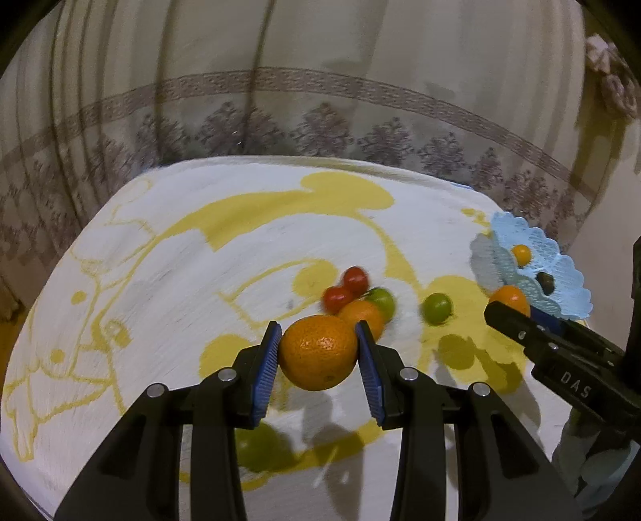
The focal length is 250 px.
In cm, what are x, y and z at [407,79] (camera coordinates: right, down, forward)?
(18.6, -38.5, 38.1)

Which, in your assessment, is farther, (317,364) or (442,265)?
(442,265)

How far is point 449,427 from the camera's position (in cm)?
14.7

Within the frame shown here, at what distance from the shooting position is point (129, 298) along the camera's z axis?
0.187 metres

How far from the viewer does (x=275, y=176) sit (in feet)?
1.269

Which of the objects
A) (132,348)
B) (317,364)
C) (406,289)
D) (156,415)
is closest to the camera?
(156,415)

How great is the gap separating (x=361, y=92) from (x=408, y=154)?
0.192 m

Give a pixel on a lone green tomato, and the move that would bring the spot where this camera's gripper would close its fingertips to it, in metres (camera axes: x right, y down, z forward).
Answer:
(437, 307), offset (0.115, 0.007, 0.082)

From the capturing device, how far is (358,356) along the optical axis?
4.23 inches

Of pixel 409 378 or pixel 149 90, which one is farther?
pixel 149 90

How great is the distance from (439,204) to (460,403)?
40.2 centimetres

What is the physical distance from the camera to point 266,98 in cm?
38.5

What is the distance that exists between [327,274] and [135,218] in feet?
0.898

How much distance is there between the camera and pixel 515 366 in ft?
0.600

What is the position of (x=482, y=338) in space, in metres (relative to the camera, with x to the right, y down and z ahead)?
(0.175, 0.078, 0.211)

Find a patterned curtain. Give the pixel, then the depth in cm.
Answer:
[320, 120], 45.8 cm

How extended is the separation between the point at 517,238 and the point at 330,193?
0.332 meters

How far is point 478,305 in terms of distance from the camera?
0.242 m

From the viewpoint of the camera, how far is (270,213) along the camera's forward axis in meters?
0.310

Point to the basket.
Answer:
(561,277)
